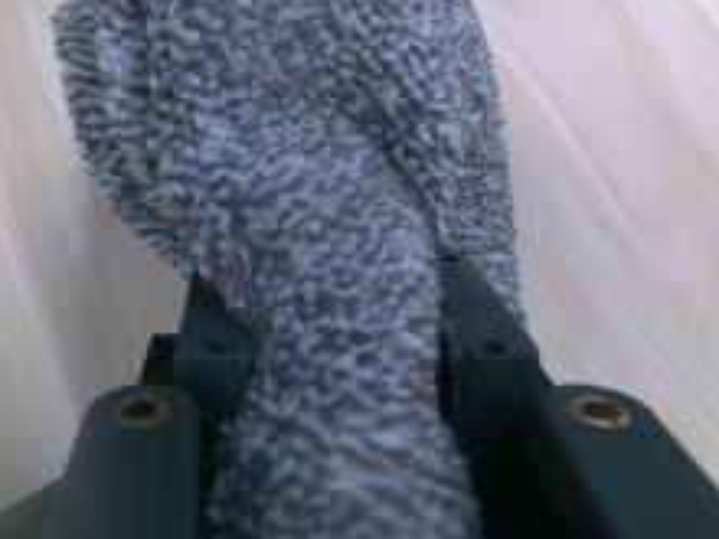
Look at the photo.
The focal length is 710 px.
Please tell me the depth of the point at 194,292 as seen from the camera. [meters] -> 0.090
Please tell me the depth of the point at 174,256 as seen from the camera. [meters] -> 0.096
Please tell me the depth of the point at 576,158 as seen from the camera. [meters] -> 0.190
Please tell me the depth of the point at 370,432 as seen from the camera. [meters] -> 0.074
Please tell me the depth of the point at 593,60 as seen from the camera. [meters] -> 0.204
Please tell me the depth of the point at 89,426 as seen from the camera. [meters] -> 0.067
